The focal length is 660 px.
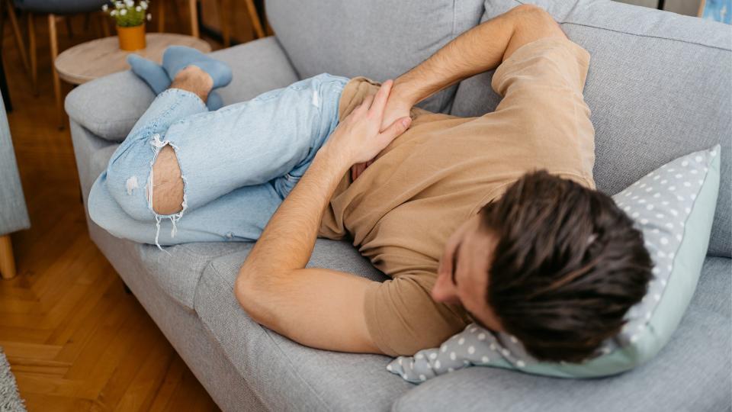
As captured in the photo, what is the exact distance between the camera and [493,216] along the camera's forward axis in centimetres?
87

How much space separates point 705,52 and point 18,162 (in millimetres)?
2384

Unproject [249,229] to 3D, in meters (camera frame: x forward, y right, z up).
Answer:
(1.42, -0.25, -0.05)

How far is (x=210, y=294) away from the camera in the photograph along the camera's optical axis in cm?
126

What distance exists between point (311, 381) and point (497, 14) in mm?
906

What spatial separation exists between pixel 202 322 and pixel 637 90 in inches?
36.9

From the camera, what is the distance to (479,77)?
1.48 meters

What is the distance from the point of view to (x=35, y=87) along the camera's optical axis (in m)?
3.11

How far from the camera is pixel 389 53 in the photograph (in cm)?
164

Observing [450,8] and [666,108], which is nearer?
[666,108]

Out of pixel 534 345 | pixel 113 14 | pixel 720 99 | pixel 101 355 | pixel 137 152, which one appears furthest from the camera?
pixel 113 14

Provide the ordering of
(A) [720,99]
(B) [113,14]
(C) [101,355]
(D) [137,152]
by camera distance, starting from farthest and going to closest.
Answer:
(B) [113,14]
(C) [101,355]
(D) [137,152]
(A) [720,99]

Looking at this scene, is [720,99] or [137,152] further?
[137,152]

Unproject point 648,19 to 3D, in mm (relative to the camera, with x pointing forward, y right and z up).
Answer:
(1267, 545, 360)

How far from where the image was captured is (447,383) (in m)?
0.89

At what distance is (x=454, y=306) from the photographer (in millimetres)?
1027

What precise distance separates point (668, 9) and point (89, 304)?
6.09 ft

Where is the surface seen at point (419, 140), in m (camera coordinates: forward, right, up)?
(1.32, 0.11, 0.13)

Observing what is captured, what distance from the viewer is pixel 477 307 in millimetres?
873

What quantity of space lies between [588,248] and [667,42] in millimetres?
617

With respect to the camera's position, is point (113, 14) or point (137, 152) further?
point (113, 14)

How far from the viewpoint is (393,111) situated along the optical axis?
1.39 metres

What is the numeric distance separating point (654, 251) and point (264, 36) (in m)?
2.75
